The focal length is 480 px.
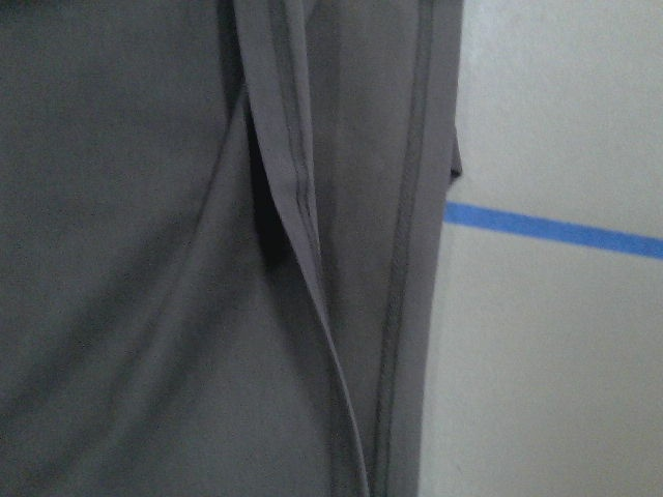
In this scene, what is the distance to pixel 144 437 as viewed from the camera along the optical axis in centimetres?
19.5

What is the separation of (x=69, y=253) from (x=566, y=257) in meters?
0.221

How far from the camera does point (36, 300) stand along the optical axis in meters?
0.190

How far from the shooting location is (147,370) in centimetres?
19.4

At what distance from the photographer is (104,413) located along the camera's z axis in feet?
0.631

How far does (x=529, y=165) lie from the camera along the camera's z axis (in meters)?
0.228

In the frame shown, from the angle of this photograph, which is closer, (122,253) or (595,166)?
(122,253)

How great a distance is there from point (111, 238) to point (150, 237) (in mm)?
15

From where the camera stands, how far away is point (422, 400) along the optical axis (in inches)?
8.43

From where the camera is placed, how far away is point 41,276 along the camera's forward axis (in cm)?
19.1

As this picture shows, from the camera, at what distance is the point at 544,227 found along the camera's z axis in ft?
0.750

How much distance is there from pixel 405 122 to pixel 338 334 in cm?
9.9

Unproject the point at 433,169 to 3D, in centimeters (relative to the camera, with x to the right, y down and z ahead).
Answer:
(4.5, -3.5, 21.6)

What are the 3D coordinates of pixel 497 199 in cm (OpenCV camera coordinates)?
(7.8, -2.2, 22.5)

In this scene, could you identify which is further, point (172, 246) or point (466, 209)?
point (466, 209)

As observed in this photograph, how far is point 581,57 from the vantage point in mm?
234

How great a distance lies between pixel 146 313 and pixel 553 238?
0.187 m

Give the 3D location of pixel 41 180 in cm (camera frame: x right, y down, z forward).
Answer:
(-11.7, -2.7, 19.3)

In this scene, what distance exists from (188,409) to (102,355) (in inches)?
1.61

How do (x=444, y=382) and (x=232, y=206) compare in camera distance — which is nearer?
(x=232, y=206)
